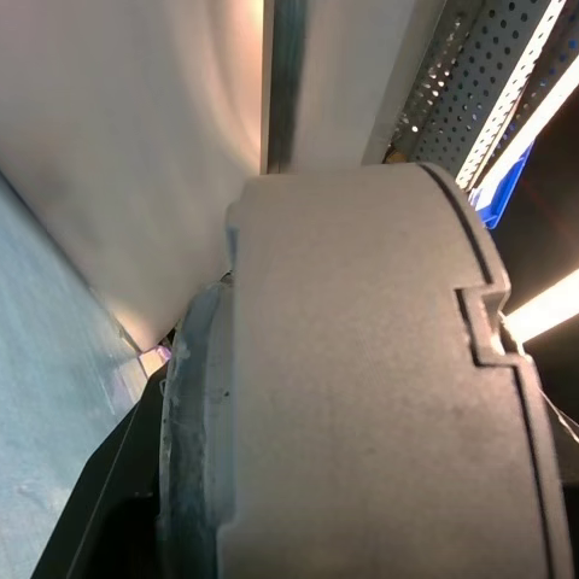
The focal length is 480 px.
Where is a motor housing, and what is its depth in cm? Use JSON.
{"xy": [376, 386], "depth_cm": 6.1}
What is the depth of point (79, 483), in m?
0.067
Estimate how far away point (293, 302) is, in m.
0.064
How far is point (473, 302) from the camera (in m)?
0.064
